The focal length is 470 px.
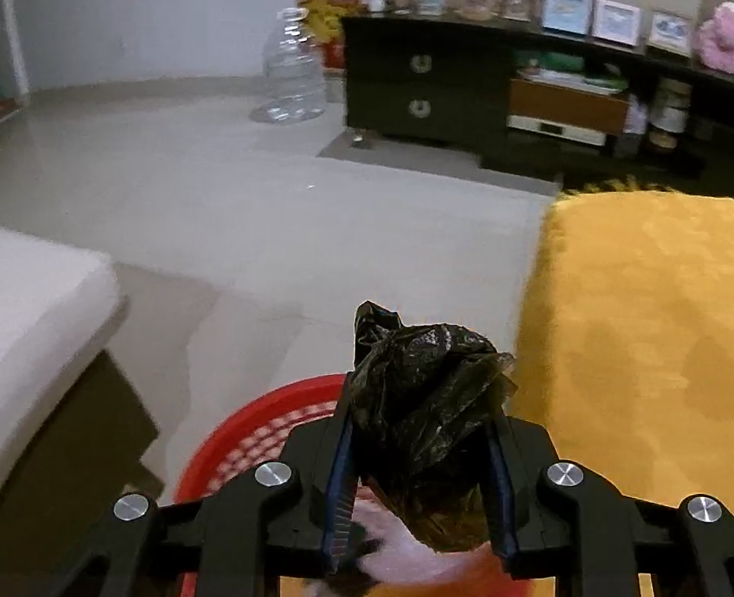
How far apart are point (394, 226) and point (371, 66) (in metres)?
0.51

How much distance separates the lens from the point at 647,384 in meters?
0.29

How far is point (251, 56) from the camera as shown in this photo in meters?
1.84

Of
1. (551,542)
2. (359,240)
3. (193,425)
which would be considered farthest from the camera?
(359,240)

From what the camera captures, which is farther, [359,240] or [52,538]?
[359,240]

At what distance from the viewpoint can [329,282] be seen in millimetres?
990

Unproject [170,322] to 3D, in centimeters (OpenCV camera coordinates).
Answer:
(-41.2, 5.3, 92.0)

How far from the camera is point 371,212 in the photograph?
1.18m

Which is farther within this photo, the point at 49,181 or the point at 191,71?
the point at 191,71

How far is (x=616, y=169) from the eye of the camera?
1.18m

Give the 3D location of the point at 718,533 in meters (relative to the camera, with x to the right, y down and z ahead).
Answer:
(0.052, 0.037, 0.050)

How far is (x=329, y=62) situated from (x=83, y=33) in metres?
1.66

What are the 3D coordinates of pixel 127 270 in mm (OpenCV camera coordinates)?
(-604, -64, 1066)

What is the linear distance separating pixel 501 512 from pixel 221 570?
0.150ft

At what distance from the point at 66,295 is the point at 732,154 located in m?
1.43

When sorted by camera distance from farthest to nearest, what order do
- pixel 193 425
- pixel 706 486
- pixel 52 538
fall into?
1. pixel 193 425
2. pixel 52 538
3. pixel 706 486

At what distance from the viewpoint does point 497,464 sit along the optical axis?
0.08 metres

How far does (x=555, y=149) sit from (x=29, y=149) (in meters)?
2.38

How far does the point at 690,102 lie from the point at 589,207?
3.474 ft

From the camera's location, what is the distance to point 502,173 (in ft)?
4.27

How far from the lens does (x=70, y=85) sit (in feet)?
7.64

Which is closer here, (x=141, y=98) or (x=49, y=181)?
(x=49, y=181)

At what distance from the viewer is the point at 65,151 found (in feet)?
5.63
